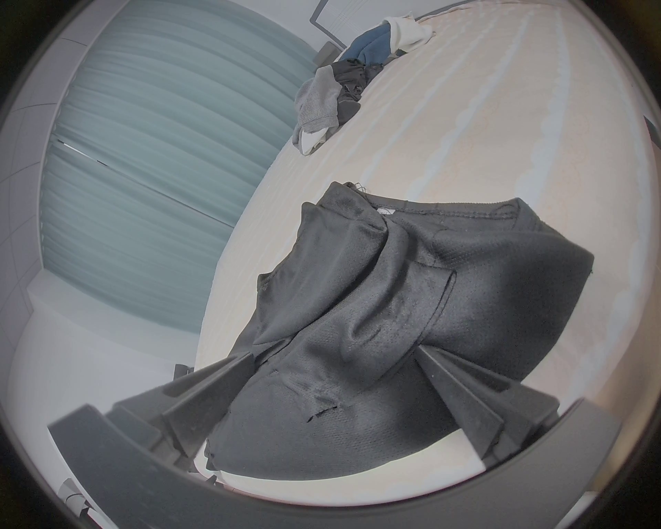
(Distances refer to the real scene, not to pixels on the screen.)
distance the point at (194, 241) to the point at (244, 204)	631 mm
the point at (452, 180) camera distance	103 mm
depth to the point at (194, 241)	1450 mm
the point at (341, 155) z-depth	257 mm
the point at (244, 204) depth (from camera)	1432 mm
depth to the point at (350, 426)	79 mm
